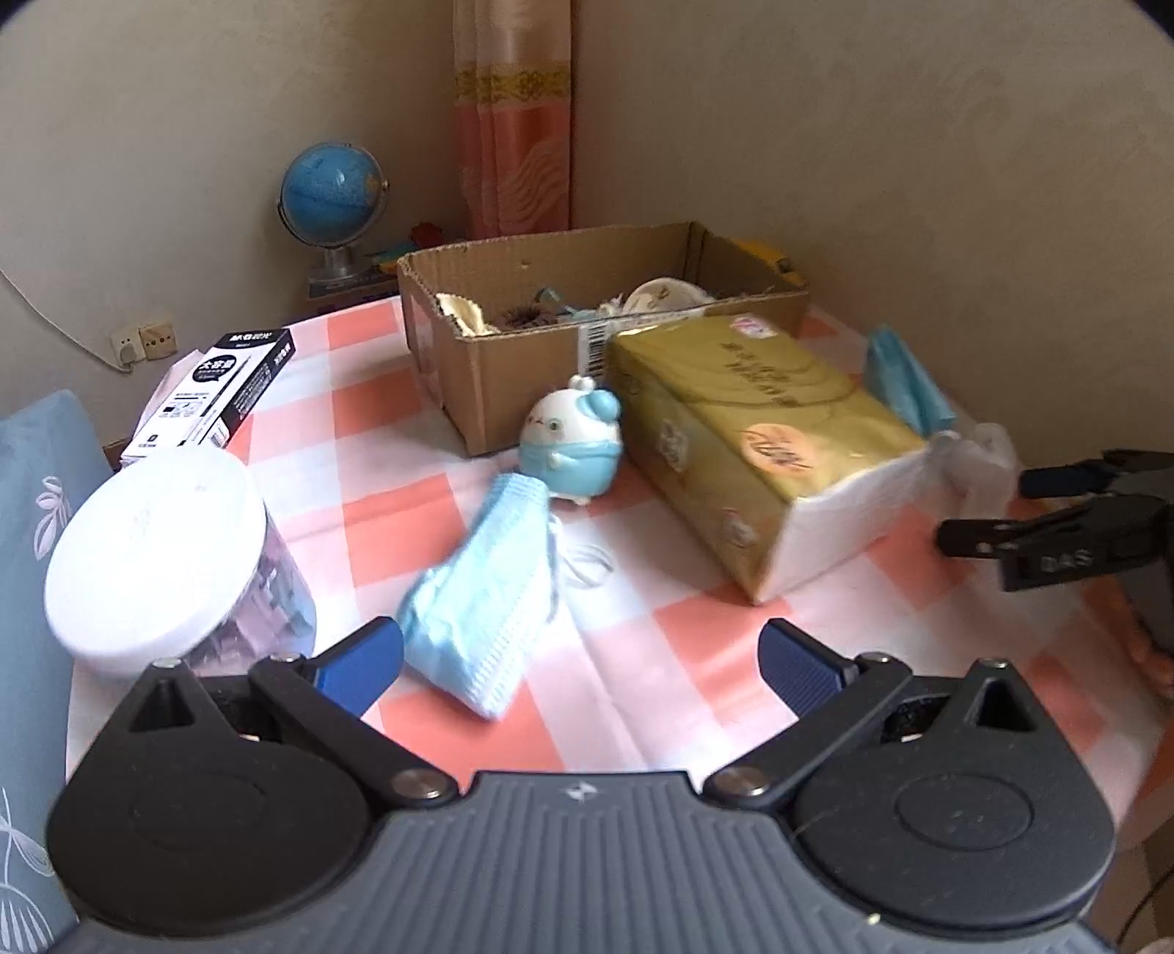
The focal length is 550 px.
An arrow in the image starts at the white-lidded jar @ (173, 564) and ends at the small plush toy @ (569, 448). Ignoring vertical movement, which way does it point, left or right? Right.
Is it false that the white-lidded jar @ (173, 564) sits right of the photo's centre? Yes.
